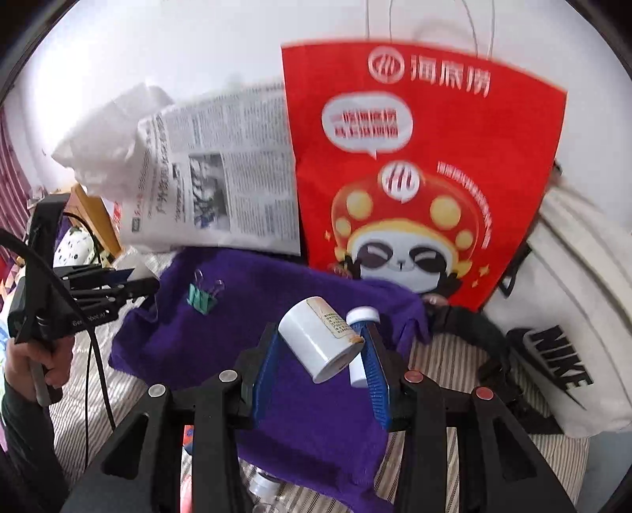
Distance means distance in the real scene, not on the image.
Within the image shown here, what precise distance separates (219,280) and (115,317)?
0.589 feet

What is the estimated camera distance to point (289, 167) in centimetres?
22.4

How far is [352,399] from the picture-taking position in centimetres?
20.8

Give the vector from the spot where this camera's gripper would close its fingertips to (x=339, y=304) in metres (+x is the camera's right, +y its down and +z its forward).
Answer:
(0.020, 0.006, 0.146)

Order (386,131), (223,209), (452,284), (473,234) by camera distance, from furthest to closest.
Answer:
(223,209)
(452,284)
(473,234)
(386,131)

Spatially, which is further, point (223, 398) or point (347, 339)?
point (347, 339)

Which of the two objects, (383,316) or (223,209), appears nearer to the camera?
(383,316)

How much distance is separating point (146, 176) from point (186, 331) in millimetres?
227

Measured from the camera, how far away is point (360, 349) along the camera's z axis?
0.105 m

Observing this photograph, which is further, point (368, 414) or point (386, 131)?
point (368, 414)

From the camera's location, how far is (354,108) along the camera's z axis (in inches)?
6.27

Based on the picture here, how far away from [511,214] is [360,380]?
19.8 cm

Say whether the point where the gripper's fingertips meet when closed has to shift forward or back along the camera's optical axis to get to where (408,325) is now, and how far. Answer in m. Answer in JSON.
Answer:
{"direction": "forward", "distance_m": 0.096}

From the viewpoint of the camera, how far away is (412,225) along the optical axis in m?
0.208

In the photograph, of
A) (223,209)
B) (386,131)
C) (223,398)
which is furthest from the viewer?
(223,209)

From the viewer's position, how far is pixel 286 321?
10.5 cm

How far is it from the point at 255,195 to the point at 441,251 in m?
0.205

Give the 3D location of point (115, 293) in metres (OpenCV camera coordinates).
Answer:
(-0.185, 0.023, 0.158)

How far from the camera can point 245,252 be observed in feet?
1.026

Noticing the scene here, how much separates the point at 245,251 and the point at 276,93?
0.667 ft

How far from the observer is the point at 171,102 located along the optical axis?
276 millimetres

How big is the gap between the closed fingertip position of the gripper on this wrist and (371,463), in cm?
12.3

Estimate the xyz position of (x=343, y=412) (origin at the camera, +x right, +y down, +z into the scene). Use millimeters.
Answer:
(20, 138, 200)

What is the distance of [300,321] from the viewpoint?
10.2 cm

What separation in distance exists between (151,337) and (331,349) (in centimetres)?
29.6

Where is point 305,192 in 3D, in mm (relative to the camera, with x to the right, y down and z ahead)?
(-16, -75, 236)

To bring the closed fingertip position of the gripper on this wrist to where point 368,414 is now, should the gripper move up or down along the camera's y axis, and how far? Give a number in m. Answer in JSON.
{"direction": "down", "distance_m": 0.102}
